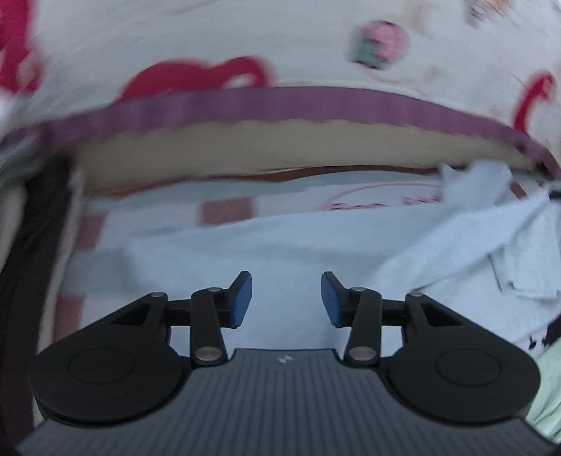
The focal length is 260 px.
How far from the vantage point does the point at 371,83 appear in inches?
12.34

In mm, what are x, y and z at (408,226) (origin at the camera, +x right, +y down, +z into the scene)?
(143, 3, 276)

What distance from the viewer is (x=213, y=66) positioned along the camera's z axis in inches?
10.36

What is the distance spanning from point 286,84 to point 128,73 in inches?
7.87

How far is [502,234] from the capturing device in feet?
0.875

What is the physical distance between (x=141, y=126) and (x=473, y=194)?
49.4cm

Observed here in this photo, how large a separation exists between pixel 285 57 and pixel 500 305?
1.268ft

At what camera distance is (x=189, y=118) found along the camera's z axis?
30.6cm

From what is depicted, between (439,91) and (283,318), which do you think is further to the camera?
(439,91)

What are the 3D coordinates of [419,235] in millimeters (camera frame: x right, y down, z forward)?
(154, 13, 267)

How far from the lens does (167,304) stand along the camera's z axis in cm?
9.2

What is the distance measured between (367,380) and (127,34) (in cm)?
35.3

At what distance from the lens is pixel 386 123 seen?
1.198 feet

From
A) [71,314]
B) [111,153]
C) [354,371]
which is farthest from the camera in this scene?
[111,153]

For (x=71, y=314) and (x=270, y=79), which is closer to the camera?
(x=71, y=314)

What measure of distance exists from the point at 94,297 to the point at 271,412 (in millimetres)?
232

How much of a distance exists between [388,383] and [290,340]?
14.9cm

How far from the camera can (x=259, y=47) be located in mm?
258

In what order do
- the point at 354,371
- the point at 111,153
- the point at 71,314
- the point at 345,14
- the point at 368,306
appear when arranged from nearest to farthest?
the point at 354,371 → the point at 368,306 → the point at 71,314 → the point at 345,14 → the point at 111,153

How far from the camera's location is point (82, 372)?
0.043 meters

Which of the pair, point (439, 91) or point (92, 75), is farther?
point (439, 91)

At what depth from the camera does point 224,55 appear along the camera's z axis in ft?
0.839

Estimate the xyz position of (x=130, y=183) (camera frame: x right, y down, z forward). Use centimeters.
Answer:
(-19.9, -5.3, 30.0)
